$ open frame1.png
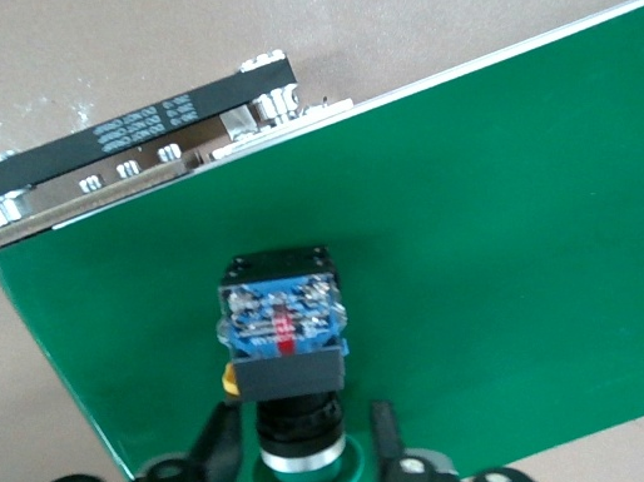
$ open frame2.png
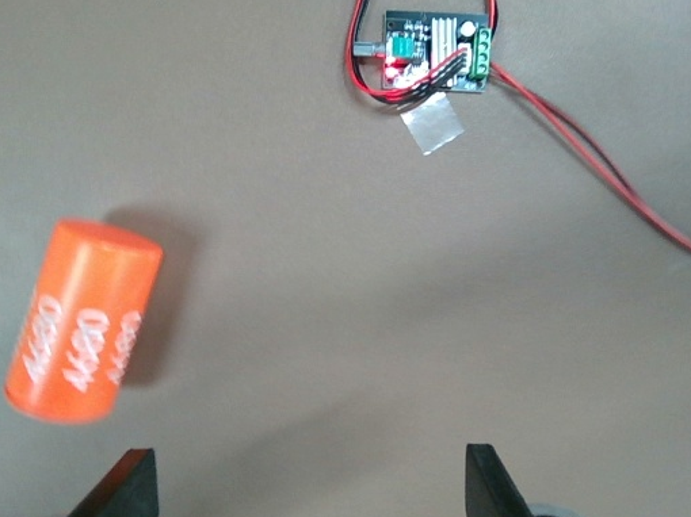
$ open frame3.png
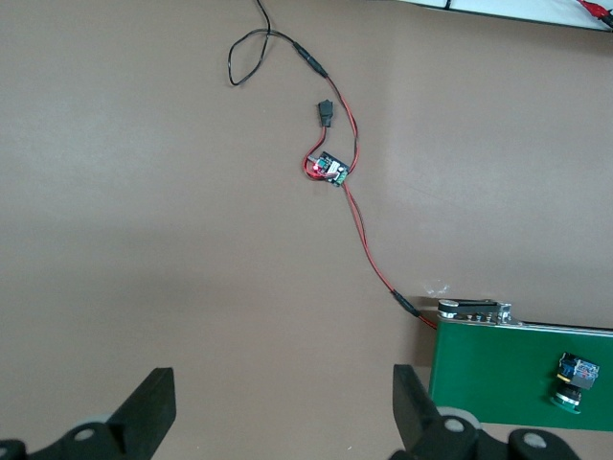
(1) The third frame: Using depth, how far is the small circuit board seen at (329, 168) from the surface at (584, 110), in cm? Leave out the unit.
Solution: 41.6
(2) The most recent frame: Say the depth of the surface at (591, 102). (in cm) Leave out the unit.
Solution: 57.9
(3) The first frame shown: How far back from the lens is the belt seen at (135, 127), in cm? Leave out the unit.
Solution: 16.7
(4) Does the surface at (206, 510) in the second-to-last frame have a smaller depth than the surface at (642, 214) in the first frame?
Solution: No
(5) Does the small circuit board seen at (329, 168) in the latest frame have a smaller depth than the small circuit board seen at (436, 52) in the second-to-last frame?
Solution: No
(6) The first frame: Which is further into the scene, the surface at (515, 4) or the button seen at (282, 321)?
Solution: surface at (515, 4)
